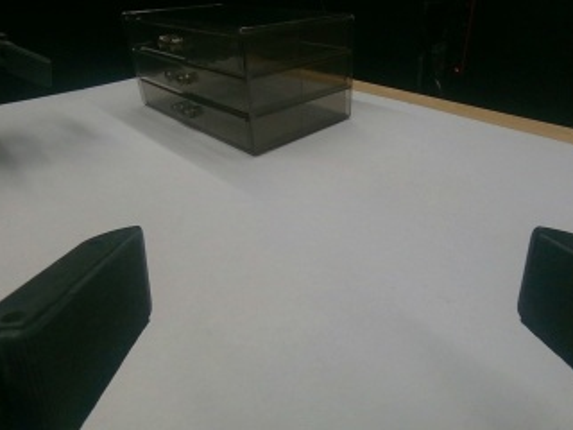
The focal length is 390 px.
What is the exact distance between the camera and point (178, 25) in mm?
357

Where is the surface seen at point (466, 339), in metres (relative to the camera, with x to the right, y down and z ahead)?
(0.084, 0.058, 0.180)

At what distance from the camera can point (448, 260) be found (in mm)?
227

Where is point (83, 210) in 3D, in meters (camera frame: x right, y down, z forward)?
(-0.150, -0.003, 0.289)

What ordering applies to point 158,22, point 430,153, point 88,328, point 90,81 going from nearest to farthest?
point 88,328
point 430,153
point 158,22
point 90,81

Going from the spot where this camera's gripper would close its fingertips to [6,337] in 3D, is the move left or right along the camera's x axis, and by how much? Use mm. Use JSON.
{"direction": "left", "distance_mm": 48}

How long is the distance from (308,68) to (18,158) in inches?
11.30

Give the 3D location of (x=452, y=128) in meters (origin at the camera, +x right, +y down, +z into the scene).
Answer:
(0.169, -0.089, 0.394)

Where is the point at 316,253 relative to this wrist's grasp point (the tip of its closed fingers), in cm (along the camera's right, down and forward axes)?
(0.8, 1.7, 12.5)

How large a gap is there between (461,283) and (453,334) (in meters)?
0.04

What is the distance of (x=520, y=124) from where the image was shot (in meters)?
0.43

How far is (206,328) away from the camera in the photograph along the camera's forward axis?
0.631 feet

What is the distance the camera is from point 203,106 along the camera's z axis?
383mm

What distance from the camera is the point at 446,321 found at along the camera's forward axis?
0.19 metres

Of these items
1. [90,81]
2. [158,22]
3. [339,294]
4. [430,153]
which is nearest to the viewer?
[339,294]

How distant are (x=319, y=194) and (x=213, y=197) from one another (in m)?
0.08

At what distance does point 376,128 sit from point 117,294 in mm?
366

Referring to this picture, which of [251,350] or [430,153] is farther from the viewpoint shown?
[430,153]

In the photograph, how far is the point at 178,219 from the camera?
0.901ft

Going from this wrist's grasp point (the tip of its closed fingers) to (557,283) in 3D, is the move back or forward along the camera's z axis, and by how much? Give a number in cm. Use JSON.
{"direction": "back", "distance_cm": 3.3}

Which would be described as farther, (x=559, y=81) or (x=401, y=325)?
(x=559, y=81)

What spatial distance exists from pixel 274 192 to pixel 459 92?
1862 mm

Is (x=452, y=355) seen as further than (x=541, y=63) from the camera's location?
No

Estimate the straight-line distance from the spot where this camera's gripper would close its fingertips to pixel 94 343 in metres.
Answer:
0.06

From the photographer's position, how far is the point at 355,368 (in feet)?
0.56

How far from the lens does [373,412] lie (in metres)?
0.15
